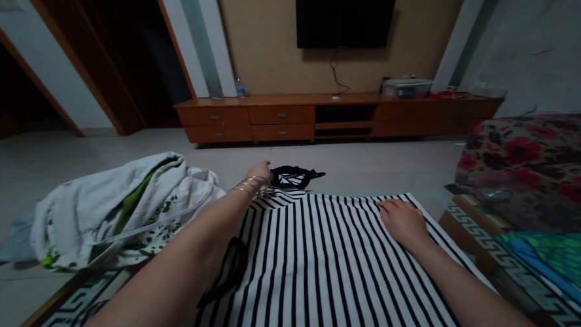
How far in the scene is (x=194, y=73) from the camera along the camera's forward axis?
1.695 metres

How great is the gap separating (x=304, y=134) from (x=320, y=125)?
0.168 meters

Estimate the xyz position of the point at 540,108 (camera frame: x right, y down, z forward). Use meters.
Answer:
(1.730, -0.505, 1.277)

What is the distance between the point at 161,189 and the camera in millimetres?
434

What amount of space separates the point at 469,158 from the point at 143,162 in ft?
4.276

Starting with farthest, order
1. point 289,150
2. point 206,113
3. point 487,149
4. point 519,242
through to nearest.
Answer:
point 289,150
point 206,113
point 487,149
point 519,242

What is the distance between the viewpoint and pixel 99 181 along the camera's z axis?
1.423 feet

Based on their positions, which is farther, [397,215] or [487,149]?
[487,149]

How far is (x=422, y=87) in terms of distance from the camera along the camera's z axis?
1.584 metres

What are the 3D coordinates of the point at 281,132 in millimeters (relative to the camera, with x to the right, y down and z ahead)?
(-73, -340, 1661)

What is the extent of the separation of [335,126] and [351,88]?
59.8 centimetres

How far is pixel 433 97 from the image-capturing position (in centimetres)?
158.6

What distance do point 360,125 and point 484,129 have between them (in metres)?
0.923

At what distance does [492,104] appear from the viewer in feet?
5.126

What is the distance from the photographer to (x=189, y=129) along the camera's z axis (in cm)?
173.7

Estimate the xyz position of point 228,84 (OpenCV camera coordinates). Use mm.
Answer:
(-527, -908, 1755)

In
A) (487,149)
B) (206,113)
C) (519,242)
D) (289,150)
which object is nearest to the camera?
(519,242)

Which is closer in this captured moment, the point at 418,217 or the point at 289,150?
the point at 418,217

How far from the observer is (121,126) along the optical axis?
7.795 feet

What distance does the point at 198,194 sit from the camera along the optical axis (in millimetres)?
472

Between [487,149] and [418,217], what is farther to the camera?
[487,149]

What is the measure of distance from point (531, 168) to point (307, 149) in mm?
1470

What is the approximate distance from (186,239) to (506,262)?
19.96 inches
